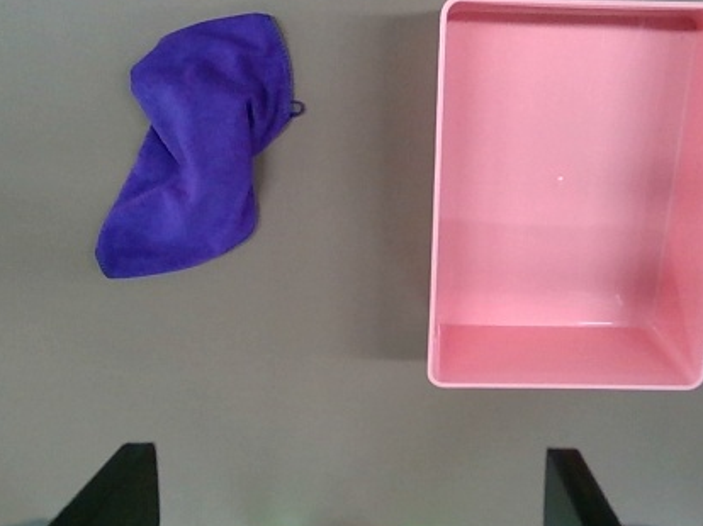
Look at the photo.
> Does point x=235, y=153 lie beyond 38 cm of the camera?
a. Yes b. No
a. Yes
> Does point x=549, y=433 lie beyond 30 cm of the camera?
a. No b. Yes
b. Yes
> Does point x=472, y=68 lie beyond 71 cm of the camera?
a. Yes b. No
b. No
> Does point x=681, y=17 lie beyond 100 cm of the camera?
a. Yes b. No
b. No
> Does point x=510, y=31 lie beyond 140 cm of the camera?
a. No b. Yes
a. No
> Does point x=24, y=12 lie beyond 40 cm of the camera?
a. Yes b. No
a. Yes
